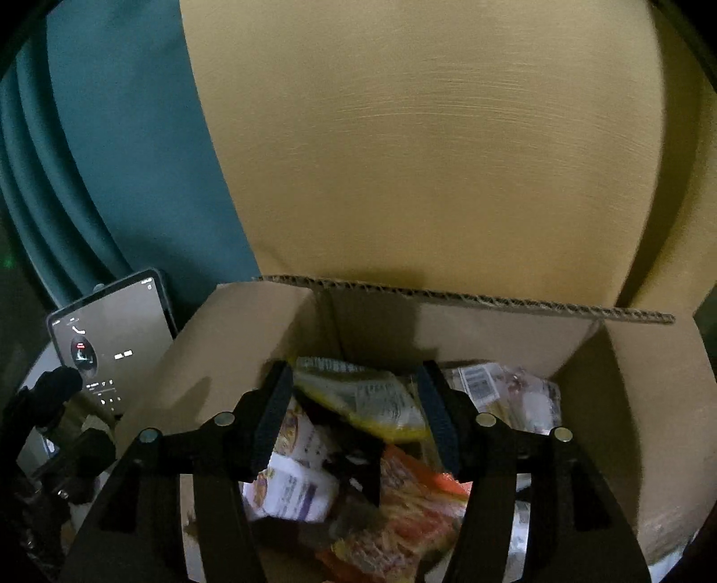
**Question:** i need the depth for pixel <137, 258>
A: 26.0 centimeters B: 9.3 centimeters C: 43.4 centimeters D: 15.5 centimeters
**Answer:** A

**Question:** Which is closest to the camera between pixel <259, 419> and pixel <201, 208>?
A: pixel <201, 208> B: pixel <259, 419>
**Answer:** B

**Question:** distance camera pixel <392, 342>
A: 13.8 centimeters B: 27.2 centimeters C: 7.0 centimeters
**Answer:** B

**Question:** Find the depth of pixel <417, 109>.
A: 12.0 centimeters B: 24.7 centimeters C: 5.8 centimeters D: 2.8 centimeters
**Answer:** A

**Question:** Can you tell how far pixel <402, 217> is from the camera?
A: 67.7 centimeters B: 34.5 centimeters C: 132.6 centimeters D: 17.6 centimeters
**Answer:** D

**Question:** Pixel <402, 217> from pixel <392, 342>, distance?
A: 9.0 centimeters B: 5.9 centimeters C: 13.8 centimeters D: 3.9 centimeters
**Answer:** C

